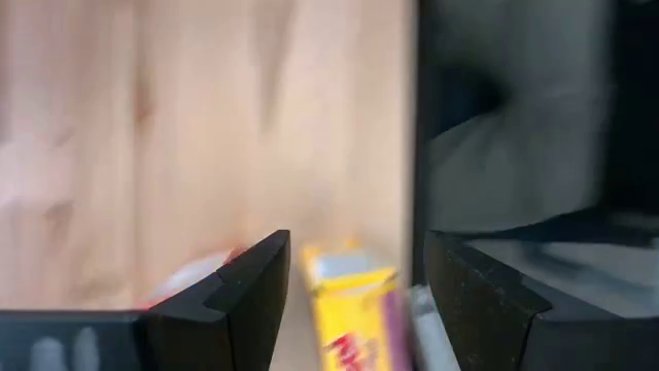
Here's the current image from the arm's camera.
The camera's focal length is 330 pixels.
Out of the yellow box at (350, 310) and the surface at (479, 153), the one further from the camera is the surface at (479, 153).
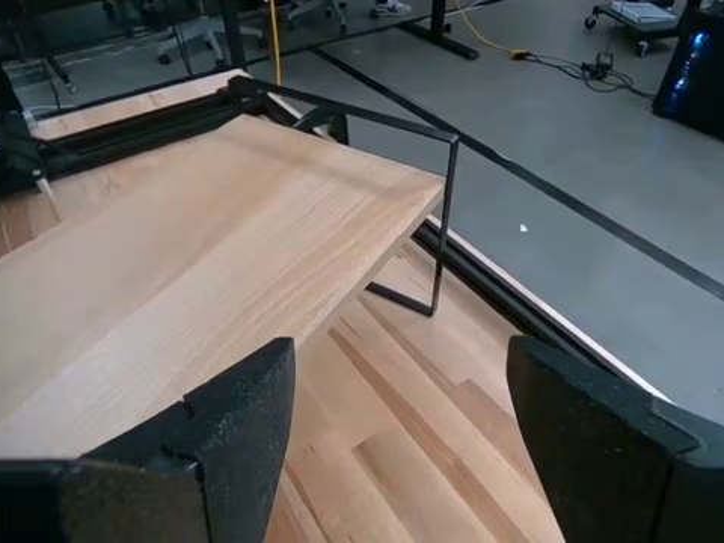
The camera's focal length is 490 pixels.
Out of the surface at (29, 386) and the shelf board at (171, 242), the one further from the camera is the shelf board at (171, 242).
